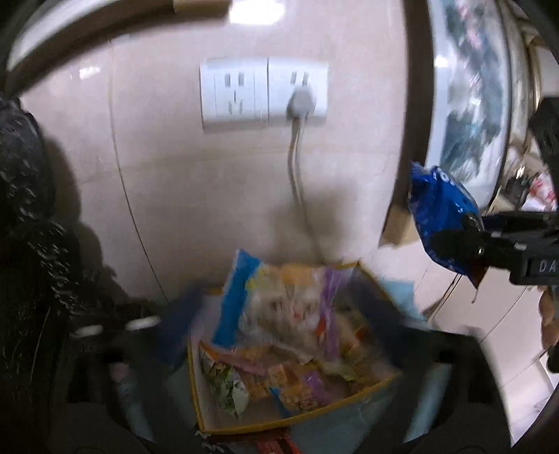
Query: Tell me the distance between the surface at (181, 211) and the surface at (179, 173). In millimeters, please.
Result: About 59 millimeters, straight-line.
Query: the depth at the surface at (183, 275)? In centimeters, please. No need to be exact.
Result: Looks like 35 centimeters.
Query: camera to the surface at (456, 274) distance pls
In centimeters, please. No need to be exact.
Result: It's 86 centimeters away.
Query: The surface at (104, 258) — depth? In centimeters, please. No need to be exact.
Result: About 29 centimeters from the camera.
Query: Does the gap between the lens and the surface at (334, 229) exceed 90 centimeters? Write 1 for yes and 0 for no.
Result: 0
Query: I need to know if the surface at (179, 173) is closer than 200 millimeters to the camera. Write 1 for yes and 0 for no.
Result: 0
